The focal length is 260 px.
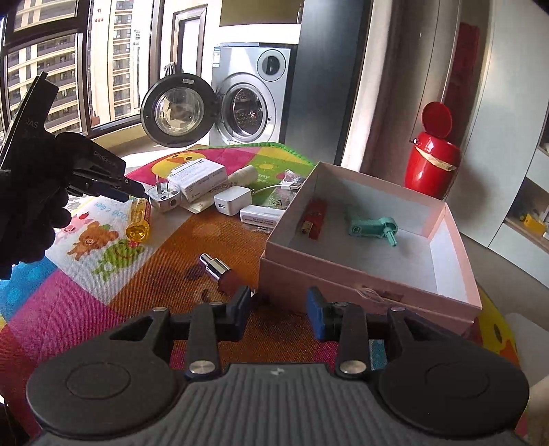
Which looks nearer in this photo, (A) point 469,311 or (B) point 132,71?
(A) point 469,311

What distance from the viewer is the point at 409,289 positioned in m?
0.176

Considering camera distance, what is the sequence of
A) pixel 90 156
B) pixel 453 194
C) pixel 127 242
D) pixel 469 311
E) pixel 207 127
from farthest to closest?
1. pixel 207 127
2. pixel 453 194
3. pixel 127 242
4. pixel 90 156
5. pixel 469 311

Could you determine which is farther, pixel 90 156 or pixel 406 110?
pixel 406 110

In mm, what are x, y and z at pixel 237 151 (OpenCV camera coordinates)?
(-84, -169, 515)

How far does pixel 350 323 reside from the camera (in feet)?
0.278

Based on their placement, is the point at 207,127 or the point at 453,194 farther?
the point at 207,127

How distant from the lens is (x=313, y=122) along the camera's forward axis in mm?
1230

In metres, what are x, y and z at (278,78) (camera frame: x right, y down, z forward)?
(0.006, -0.812, 1.184)

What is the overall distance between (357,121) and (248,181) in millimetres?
932

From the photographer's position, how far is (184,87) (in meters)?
1.339

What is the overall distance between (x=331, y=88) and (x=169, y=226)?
1.105 m

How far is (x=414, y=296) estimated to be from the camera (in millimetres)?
177

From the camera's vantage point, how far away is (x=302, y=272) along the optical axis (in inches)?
7.91

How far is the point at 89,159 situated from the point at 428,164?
1.191m

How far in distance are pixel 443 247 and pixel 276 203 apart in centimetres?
23.4

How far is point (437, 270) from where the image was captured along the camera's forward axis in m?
0.280

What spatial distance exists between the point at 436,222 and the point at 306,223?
0.196m

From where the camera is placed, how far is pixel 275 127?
136.0 centimetres

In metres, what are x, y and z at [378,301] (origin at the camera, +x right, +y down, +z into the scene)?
(0.080, 0.055, 0.187)

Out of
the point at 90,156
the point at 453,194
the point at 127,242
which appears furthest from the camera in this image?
the point at 453,194

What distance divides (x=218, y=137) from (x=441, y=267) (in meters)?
1.646

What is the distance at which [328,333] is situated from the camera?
0.097 m
